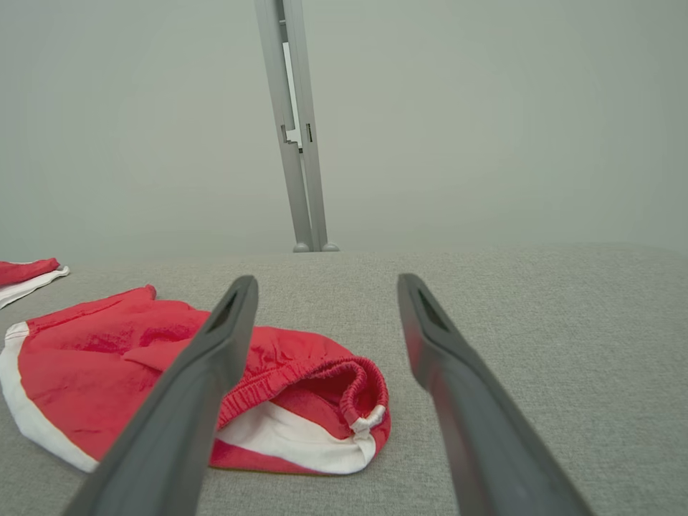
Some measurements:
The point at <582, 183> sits 69.2 cm from the camera.
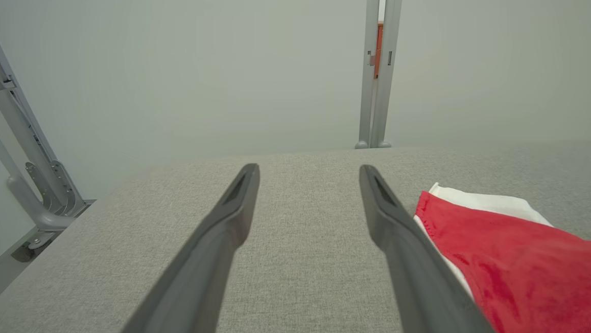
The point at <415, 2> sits 57.2 cm from the camera.
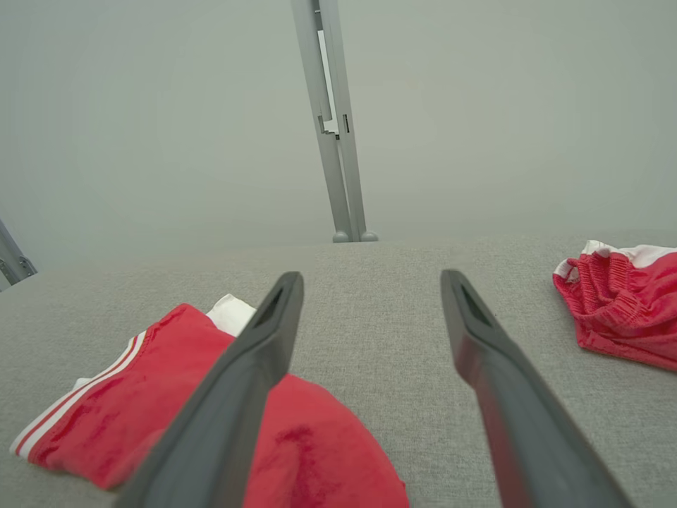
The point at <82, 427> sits 25.6 cm from the camera.
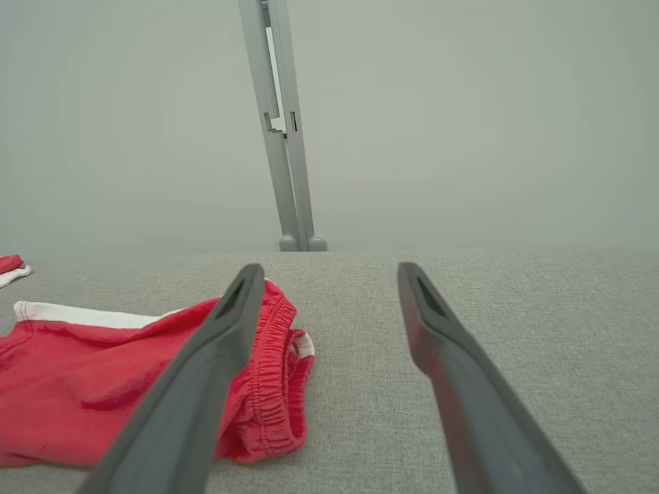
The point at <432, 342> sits 8.1 cm from the camera.
